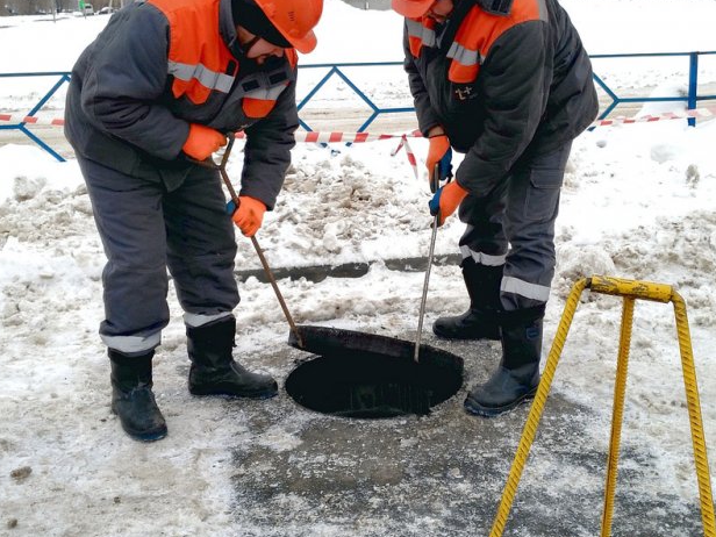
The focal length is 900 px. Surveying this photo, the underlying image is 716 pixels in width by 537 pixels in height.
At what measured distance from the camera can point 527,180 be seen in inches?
154

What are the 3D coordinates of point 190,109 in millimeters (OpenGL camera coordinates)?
(-674, 638, -3603)

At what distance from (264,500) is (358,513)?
354mm

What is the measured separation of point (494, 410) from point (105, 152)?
1946 mm

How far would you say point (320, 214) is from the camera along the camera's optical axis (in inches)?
255

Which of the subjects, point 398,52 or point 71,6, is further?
point 71,6

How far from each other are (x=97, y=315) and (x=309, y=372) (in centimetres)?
139

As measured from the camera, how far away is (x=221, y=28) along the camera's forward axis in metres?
3.49

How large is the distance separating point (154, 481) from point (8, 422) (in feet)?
2.86

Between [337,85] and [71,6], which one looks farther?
[71,6]

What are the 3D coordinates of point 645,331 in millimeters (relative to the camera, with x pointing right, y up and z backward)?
(1474, -324, -4605)

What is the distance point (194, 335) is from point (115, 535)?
3.82 feet

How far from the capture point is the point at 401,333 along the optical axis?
15.7 ft

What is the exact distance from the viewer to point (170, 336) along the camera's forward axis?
15.8 feet

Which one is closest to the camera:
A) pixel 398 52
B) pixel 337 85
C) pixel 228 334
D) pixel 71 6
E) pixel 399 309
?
pixel 228 334

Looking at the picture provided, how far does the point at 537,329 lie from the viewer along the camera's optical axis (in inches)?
157

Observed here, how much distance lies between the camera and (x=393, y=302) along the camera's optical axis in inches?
205

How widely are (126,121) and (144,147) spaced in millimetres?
130

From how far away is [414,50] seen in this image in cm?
409

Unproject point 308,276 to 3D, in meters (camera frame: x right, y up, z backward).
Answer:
(-0.31, -0.05, -5.74)

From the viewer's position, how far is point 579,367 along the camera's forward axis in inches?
170

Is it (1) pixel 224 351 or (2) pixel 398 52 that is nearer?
(1) pixel 224 351

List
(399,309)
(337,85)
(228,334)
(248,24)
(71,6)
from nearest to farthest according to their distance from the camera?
(248,24) → (228,334) → (399,309) → (337,85) → (71,6)
